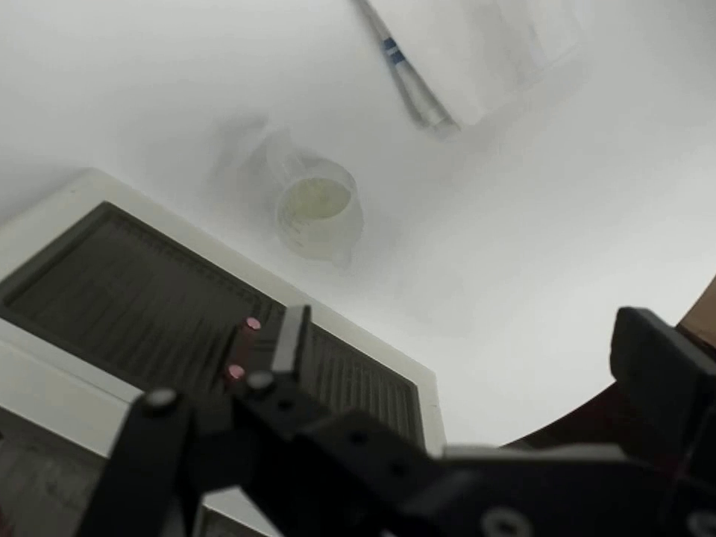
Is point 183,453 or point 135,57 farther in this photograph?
point 135,57

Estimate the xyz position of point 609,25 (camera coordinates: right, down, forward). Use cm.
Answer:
(23.6, -22.8, 51.6)

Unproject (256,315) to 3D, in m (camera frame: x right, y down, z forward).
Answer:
(-0.101, 0.046, 0.540)

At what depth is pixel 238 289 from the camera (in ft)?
1.815

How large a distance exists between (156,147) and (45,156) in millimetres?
121

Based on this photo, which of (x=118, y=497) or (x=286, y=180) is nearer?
(x=118, y=497)

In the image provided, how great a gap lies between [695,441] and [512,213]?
52.5 centimetres

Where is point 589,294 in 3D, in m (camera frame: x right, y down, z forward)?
(0.271, 0.030, 0.641)

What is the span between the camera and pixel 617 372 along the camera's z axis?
160 millimetres

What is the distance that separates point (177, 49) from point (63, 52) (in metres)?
0.111

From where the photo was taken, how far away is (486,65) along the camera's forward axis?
519mm

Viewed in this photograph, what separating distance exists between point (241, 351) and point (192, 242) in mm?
148

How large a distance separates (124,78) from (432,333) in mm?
434

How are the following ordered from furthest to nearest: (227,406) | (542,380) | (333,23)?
(542,380), (333,23), (227,406)

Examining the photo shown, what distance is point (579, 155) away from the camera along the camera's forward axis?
1.869ft

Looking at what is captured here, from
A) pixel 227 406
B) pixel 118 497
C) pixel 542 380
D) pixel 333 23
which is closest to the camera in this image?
pixel 118 497

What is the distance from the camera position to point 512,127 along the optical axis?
557 millimetres

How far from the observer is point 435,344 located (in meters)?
0.671

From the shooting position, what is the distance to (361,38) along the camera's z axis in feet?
1.671

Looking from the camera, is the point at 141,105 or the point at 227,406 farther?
the point at 141,105

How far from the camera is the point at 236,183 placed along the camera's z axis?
1.865 ft

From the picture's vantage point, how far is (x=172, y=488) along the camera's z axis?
0.086m

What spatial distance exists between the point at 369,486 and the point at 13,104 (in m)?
0.616
